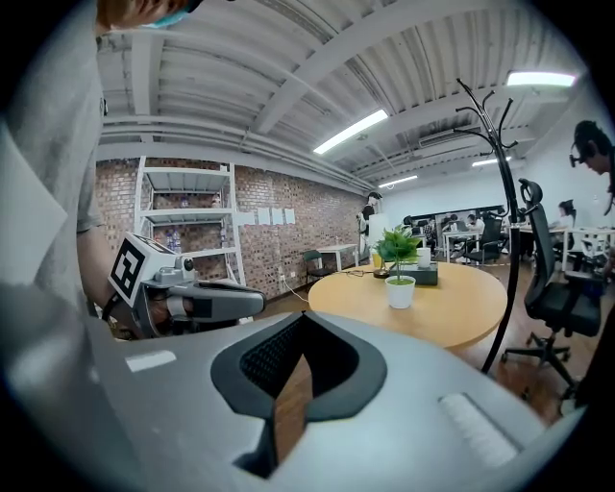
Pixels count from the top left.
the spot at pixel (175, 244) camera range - 1.13 m
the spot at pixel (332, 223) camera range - 3.74 m
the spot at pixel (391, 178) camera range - 4.70 m
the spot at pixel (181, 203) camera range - 1.56 m
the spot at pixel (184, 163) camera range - 1.57 m
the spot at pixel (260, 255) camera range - 2.34 m
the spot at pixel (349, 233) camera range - 4.29 m
